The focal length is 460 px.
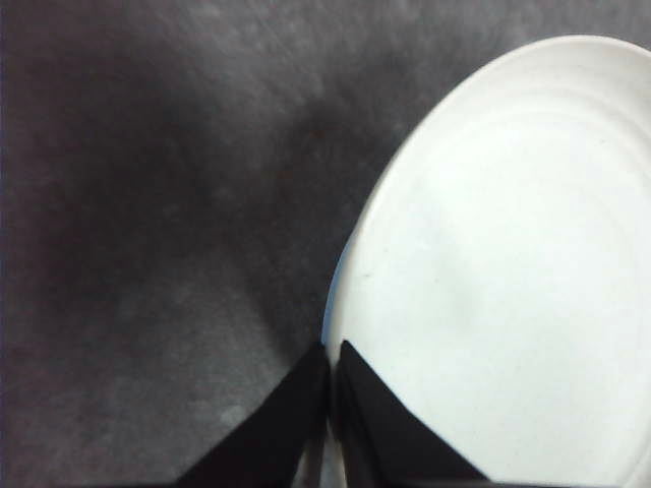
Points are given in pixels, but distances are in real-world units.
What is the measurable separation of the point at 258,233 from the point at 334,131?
0.200 feet

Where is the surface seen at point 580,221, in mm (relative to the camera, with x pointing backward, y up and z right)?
(-166, 8, 88)

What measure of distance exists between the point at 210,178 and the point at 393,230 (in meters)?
0.10

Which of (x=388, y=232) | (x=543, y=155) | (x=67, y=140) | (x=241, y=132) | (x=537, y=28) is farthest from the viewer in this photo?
(x=537, y=28)

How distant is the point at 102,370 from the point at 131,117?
9.9 centimetres

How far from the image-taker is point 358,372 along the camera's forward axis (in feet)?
0.34

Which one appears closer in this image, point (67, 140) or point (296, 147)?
point (67, 140)

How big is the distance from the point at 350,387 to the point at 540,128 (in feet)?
0.35

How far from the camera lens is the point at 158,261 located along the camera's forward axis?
18.2 cm

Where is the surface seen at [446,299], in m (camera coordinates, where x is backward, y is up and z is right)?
(-0.142, -0.017, 0.035)

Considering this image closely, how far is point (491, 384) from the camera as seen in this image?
0.498ft

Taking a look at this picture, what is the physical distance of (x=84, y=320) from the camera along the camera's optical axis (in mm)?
171

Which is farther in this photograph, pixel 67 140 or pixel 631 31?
pixel 631 31

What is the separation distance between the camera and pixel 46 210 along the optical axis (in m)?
0.17

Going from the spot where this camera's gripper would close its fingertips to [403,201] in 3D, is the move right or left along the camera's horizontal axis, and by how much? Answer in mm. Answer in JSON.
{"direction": "right", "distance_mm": 19}

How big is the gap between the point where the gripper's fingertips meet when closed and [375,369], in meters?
0.02

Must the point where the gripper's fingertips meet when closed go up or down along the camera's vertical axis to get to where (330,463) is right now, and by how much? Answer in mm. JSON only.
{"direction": "down", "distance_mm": 23}

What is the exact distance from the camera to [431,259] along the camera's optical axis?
0.14 metres

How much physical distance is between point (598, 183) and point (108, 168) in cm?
18.6

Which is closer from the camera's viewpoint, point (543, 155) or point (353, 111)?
point (543, 155)

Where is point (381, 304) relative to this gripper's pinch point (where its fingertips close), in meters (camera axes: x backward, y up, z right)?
(-0.009, 0.012, 0.013)

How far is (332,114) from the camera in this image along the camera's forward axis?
217 millimetres

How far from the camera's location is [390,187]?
126 mm

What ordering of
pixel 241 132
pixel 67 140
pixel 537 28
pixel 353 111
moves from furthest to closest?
1. pixel 537 28
2. pixel 353 111
3. pixel 241 132
4. pixel 67 140

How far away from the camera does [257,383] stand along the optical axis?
0.616ft

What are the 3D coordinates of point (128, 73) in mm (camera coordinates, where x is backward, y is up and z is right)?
(-189, 70, -83)

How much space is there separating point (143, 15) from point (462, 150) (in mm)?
148
